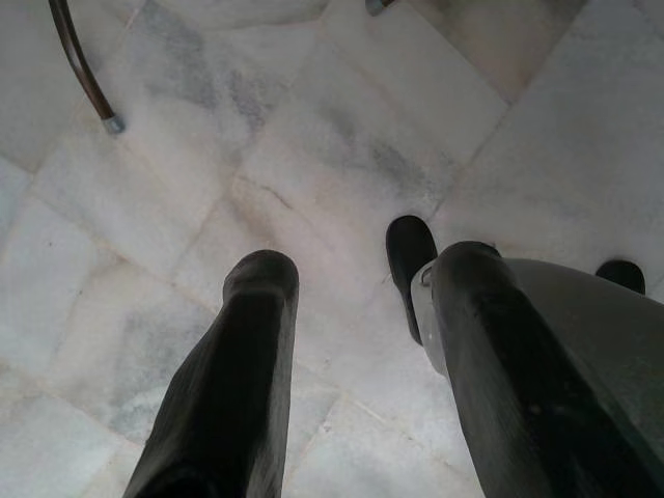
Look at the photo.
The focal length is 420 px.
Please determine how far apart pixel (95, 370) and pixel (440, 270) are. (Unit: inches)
27
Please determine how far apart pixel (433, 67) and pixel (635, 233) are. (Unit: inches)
14
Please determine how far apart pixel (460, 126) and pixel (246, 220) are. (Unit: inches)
13
